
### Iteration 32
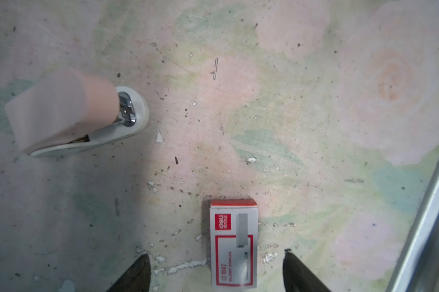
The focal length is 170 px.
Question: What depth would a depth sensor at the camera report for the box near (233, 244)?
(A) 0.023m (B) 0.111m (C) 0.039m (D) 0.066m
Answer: (B)


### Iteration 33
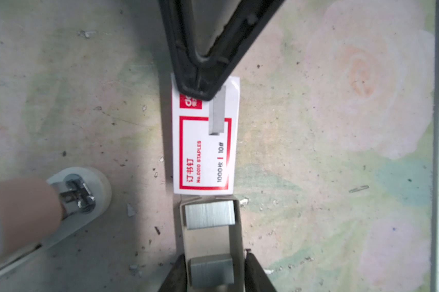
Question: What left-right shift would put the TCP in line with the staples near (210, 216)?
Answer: Left: 0.002m

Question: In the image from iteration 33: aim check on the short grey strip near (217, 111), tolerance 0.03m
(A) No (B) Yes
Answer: (A)

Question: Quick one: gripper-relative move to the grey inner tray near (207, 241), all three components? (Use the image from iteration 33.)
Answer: Left: 0.003m, up: 0.015m, back: 0.000m

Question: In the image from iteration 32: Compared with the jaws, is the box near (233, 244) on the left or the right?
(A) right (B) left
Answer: (A)

